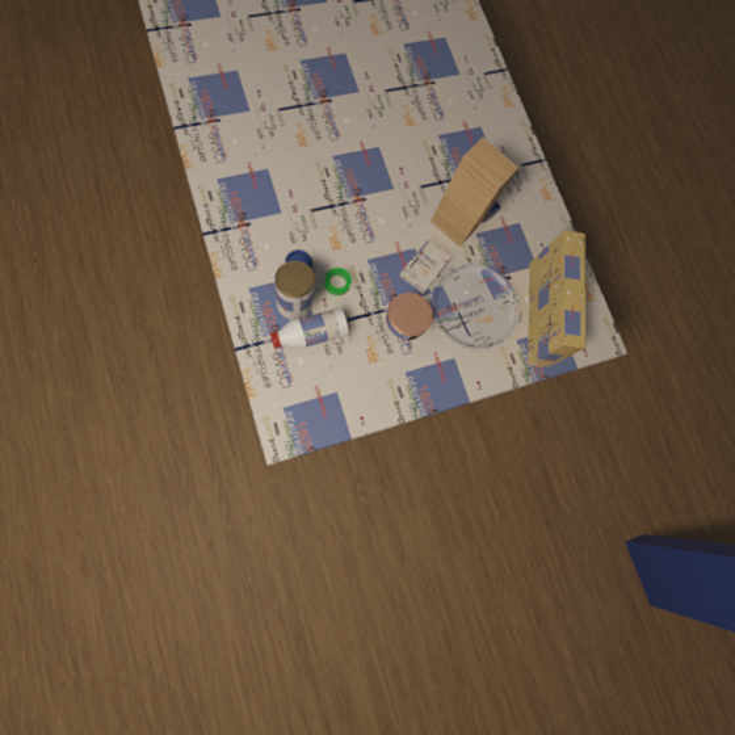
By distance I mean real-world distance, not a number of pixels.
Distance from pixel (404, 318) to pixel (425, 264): 5.0 inches
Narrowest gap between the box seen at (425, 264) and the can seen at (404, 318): 0.8 inches
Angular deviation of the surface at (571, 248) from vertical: 90°
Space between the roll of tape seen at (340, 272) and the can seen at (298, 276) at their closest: 1.3 inches
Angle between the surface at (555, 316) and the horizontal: 90°
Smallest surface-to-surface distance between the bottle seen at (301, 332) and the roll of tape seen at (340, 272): 1.4 inches
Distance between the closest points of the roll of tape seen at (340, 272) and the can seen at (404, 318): 3.2 inches
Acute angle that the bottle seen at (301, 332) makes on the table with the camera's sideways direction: 18°
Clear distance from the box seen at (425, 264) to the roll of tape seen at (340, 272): 3.9 inches
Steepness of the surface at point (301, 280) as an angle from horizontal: 0°
